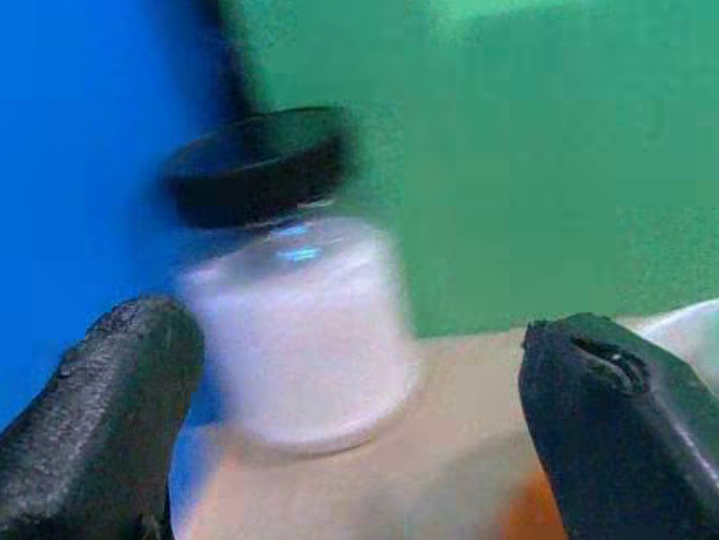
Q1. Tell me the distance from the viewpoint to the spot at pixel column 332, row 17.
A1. 34.1 cm

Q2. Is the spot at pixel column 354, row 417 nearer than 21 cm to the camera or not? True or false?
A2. false

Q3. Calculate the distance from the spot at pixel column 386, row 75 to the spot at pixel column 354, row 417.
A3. 17.7 cm

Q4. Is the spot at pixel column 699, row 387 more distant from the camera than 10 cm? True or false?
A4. false

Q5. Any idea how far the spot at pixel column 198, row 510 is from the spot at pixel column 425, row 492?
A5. 11.6 cm

